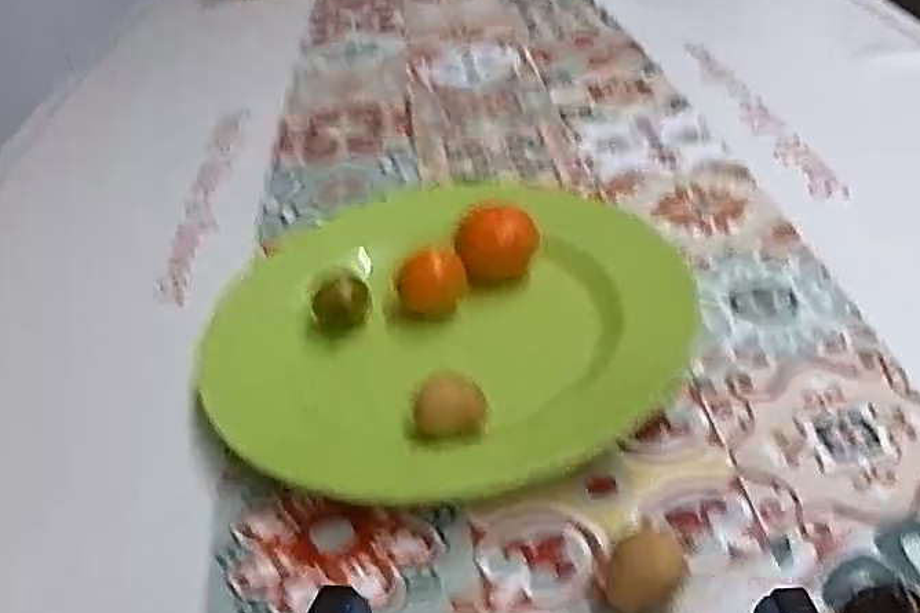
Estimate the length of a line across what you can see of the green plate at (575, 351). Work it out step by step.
True size ≈ 21.6 cm
Edge pixels: (197, 357), (695, 331)
Apparent size = √((695 - 197)² + (357 - 331)²) = 499 px
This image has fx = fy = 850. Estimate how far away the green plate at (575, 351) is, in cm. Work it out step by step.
Depth = focal length × true size / apparent size = 850 × 21.6 / 499 = 36.8 cm
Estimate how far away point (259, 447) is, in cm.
30.9
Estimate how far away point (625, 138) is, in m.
0.528
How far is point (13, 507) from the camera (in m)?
0.316
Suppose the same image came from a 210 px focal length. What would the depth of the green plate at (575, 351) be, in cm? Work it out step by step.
Depth = focal length × true size / apparent size = 210 × 21.6 / 499 = 9.1 cm
